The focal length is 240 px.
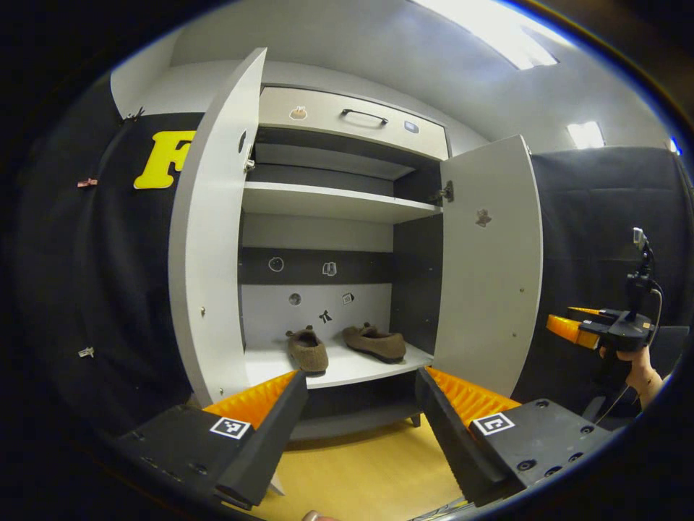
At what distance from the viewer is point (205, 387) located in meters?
0.14

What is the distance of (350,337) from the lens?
63.7 centimetres

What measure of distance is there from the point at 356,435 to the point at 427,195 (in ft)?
2.83

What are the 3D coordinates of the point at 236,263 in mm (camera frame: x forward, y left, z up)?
(382, 200, -6)

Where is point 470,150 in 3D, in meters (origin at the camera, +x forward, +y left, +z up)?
(0.452, -0.299, 0.311)

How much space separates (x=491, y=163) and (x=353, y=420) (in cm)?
80.1

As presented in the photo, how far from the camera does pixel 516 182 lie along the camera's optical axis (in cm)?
34.0

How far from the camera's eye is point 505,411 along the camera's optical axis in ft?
0.20

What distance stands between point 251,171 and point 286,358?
621mm

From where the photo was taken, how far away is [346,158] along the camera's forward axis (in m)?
0.61

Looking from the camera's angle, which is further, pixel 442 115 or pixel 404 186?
pixel 442 115

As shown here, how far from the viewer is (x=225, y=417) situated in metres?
0.07

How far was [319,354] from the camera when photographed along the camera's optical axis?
0.49 metres

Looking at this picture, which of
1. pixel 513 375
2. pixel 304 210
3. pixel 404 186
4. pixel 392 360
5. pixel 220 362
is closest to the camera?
pixel 220 362

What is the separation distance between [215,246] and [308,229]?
0.47m

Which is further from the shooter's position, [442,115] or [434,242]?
[442,115]

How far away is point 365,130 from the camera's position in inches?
18.54

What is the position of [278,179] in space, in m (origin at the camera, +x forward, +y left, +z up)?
(0.653, 0.212, 0.282)

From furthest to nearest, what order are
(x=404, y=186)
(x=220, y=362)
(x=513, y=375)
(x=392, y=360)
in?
(x=404, y=186) > (x=392, y=360) > (x=513, y=375) > (x=220, y=362)

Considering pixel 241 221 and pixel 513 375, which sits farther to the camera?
pixel 241 221

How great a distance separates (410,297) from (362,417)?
1.418 feet

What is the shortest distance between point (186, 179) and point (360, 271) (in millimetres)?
648

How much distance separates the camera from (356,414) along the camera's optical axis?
51.4 centimetres
